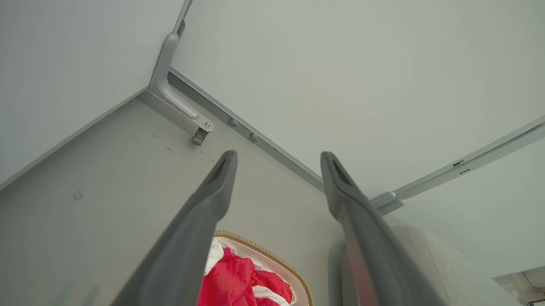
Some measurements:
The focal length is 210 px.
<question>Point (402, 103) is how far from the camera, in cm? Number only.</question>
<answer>60.7</answer>
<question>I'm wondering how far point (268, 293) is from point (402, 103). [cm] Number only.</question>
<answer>60.8</answer>
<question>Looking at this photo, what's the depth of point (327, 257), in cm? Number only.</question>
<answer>73.7</answer>
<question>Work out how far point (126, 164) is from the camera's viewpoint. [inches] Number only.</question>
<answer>19.6</answer>
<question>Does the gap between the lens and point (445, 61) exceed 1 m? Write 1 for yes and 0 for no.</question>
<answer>0</answer>
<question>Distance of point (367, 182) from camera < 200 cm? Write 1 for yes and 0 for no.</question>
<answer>1</answer>
